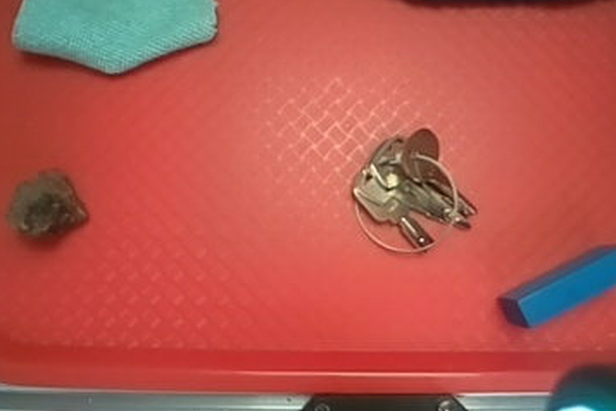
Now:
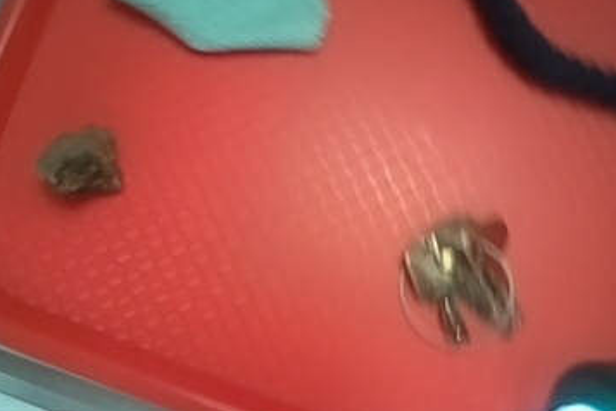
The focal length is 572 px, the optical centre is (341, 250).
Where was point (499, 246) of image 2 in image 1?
[432, 154]
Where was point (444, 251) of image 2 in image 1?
[385, 173]
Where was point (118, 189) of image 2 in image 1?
[84, 217]
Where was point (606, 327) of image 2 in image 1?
[553, 192]
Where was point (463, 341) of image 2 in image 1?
[428, 244]
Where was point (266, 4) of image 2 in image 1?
[159, 12]
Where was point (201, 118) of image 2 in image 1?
[136, 131]
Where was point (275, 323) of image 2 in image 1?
[261, 286]
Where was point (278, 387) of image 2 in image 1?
[283, 340]
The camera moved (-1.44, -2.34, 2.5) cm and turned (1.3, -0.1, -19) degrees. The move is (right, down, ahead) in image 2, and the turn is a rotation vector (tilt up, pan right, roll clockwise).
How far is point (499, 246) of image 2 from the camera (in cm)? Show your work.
Match in image 1: (432, 154)
Lens distortion: small
With the camera's turn undone = (432, 154) rotated by (-1.3, 0.1, 19) degrees = (457, 202)
Disparity in y = 202 - 246 = -44 px
Pixels from centre = 202 - 250 = -48 px
Depth = (focal length * move down - pixels from centre * move ahead) / disparity = (572 * (-2.34) - (-48) * 2.5) / (-44) = (-1338.48 - (-120)) / (-44) = -1218.48 / (-44) = 27.7 cm
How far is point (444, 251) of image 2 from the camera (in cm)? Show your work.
Match in image 1: (385, 173)
Lens distortion: small
With the camera's turn undone = (385, 173) rotated by (-1.3, 0.1, 19) degrees = (406, 205)
Disparity in y = 205 - 251 = -46 px
Pixels from centre = 205 - 250 = -45 px
Depth = (focal length * move down - pixels from centre * move ahead) / disparity = (572 * (-2.34) - (-45) * 2.5) / (-46) = (-1338.48 - (-112.5)) / (-46) = -1225.98 / (-46) = 26.7 cm
